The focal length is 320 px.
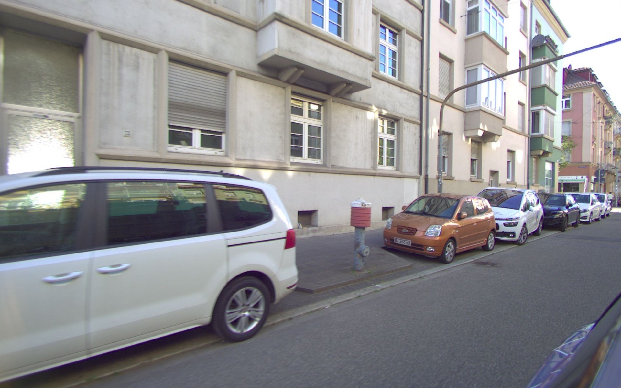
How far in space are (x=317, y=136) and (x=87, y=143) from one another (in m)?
6.03

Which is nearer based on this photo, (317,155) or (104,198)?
(104,198)

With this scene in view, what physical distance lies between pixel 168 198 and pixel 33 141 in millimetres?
4669

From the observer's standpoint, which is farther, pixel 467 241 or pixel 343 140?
pixel 343 140

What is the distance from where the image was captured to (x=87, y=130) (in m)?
5.69

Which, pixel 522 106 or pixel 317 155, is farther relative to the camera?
pixel 522 106

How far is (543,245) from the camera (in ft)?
31.0

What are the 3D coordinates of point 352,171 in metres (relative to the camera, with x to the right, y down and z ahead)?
(1.46, -0.59, 10.28)

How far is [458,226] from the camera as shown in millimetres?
7296

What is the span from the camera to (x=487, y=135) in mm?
17221

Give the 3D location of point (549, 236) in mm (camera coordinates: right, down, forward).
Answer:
(8664, 1576, 11460)

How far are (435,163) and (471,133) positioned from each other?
3.54 metres

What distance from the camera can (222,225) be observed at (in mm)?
3265

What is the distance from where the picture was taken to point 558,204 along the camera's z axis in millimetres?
13803

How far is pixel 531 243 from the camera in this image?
9880mm

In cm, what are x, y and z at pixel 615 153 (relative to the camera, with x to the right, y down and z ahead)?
(4967, -566, 5149)

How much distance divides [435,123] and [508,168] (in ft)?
30.4

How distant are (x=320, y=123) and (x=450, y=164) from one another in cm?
906

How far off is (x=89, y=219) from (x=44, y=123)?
4.59 meters

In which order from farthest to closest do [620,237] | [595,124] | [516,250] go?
[595,124], [620,237], [516,250]

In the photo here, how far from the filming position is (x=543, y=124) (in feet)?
73.3

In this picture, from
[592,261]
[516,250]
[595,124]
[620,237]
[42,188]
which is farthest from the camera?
[595,124]

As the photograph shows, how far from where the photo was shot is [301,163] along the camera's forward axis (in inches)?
354
